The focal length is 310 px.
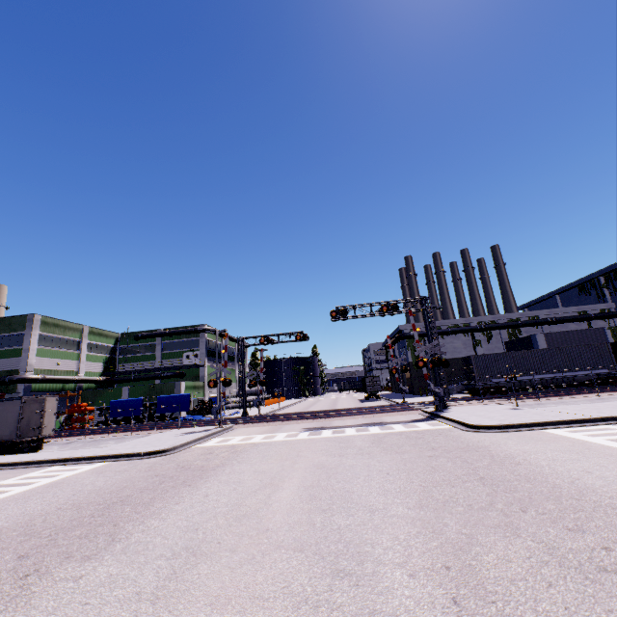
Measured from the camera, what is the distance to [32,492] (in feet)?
35.3

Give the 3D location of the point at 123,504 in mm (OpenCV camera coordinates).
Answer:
(-5096, 5415, 8516)

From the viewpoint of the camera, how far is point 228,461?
42.4 ft

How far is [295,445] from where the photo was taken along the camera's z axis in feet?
49.5

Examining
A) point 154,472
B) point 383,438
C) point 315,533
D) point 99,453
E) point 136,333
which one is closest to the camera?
point 315,533

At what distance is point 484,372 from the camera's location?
95.9ft

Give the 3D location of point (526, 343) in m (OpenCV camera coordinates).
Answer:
(28.67, 4.62, 40.50)

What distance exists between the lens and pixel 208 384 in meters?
25.0

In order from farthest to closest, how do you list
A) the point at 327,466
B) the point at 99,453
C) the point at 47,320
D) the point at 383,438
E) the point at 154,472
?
1. the point at 47,320
2. the point at 99,453
3. the point at 383,438
4. the point at 154,472
5. the point at 327,466

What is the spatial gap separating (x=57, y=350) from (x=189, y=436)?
3551 cm

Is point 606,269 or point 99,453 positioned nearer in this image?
point 99,453

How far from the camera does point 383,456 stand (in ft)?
37.2

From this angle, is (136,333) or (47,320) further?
(136,333)

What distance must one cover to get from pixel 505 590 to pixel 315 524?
339cm

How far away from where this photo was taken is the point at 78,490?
34.3 ft

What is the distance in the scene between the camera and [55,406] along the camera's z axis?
76.0 ft

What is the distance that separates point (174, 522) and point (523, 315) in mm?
52814

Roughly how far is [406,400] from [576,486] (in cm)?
3087

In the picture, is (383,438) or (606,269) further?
(606,269)

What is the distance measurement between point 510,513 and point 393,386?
62118 mm

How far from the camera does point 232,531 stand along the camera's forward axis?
20.4ft

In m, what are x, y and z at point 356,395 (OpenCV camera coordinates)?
(11.35, 20.75, 73.38)

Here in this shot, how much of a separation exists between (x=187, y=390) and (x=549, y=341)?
162 ft
